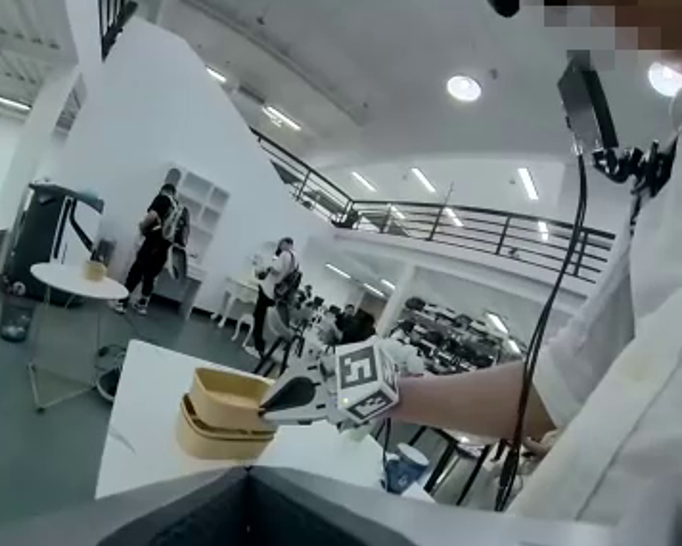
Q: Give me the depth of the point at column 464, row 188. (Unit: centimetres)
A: Estimated at 618.1 centimetres.
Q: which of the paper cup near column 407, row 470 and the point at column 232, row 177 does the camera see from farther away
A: The point at column 232, row 177 sits farther back.
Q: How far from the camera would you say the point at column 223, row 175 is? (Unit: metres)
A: 3.917 metres, roughly.
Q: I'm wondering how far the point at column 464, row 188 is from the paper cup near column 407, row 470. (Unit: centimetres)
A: Straight line: 651.5 centimetres.
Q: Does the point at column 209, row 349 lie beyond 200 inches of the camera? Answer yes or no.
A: no
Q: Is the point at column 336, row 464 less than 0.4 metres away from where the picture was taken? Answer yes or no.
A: no
